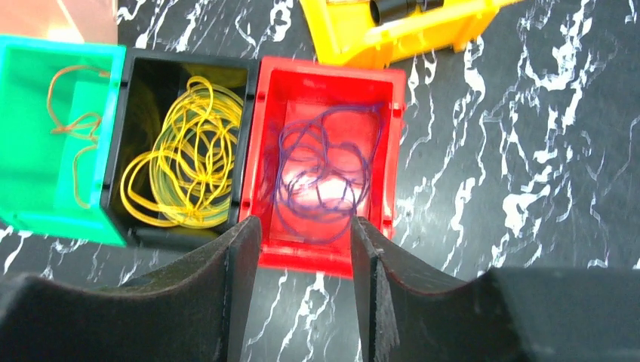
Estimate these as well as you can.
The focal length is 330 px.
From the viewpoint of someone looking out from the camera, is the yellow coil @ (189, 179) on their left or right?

Left

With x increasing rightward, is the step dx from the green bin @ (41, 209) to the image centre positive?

Yes

